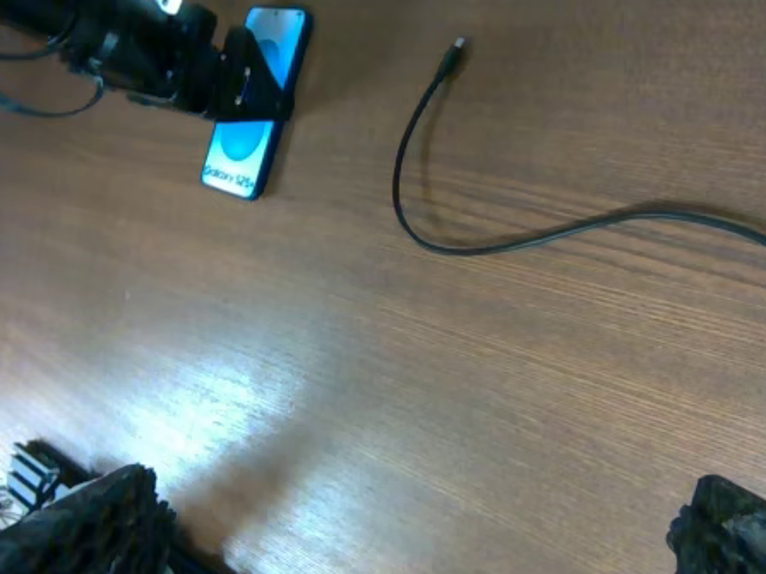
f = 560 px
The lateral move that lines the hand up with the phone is 156mm left.
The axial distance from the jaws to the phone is 405mm.
